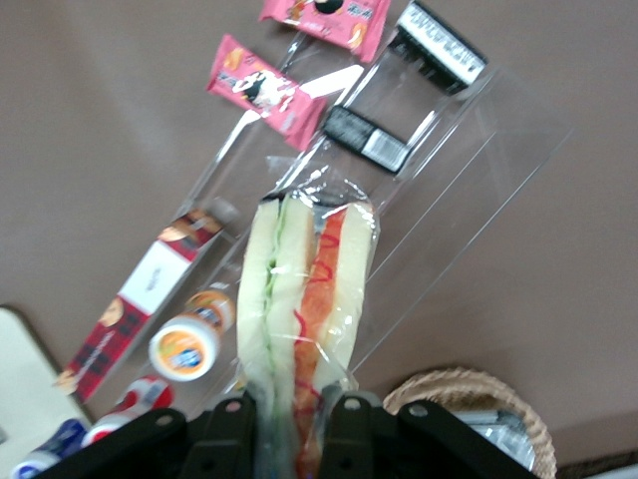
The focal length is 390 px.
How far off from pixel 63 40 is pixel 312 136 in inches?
12.40

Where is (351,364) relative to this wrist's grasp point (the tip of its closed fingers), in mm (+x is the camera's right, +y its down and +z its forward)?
(47, 112, 354)

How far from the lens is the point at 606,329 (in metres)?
0.481

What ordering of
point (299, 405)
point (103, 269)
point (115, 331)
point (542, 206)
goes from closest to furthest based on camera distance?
point (299, 405) → point (115, 331) → point (542, 206) → point (103, 269)

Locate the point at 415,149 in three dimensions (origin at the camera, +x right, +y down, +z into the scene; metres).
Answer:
(0.106, -0.105, 0.443)

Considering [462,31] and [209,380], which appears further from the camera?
[209,380]

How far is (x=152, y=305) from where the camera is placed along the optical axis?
0.390 meters

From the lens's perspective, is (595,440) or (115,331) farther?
(595,440)

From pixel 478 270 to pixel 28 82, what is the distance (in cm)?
59.0

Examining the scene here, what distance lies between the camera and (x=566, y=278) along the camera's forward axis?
0.469 metres

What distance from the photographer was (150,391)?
0.417 m

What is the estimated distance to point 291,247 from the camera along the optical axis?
0.524 feet

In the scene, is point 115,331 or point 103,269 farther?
point 103,269

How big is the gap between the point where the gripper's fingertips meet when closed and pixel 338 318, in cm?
3.1

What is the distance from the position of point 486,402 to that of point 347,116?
1.260 ft

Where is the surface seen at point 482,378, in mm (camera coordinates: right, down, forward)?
(201, 175, 482)

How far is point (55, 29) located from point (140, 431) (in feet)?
1.702

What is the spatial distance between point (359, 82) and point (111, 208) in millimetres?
343

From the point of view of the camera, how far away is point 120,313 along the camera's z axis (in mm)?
395

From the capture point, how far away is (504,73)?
41.7 cm

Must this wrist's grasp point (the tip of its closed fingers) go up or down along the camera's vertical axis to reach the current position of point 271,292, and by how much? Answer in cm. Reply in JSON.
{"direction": "up", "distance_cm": 3.3}

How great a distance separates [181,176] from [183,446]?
0.429m

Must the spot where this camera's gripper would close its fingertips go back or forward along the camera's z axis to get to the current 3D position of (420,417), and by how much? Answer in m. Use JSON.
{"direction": "back", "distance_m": 0.054}

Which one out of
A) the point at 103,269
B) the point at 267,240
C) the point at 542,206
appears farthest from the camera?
the point at 103,269

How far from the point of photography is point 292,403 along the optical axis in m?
0.126

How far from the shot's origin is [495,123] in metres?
0.430

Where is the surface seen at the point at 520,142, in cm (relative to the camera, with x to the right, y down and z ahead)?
(22.4, -11.1, 43.4)
